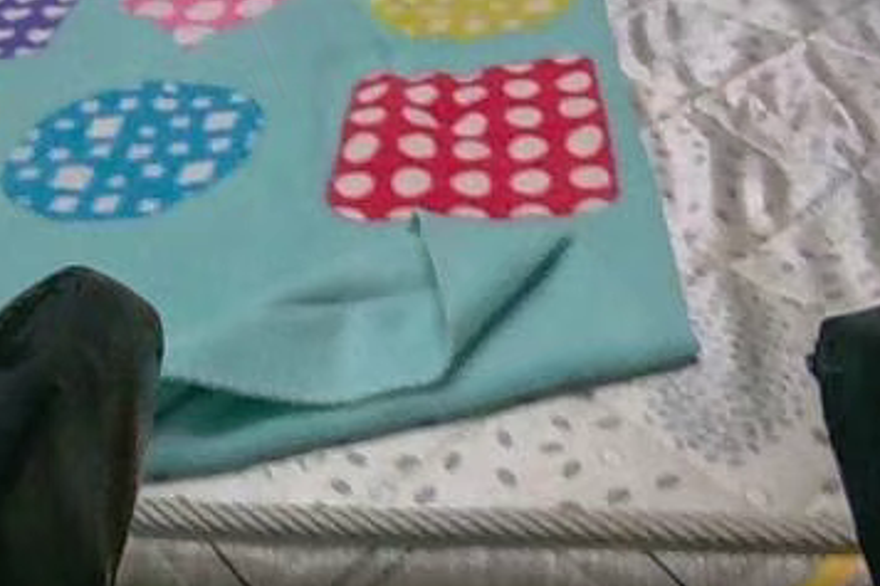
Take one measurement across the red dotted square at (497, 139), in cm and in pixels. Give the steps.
True size ≈ 13.7 cm
Opposite edges: (339, 146), (609, 135)
Apparent size = √((609 - 339)² + (146 - 135)²) = 270 px
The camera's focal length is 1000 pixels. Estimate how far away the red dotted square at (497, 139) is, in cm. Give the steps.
Depth = focal length · true size / apparent size = 1000 · 13.7 / 270 = 50.7 cm
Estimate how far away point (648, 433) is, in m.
0.359
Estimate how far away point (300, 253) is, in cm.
45.0
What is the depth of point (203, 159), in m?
0.516
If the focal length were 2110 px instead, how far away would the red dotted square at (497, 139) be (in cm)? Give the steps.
Depth = focal length · true size / apparent size = 2110 · 13.7 / 270 = 107.1 cm
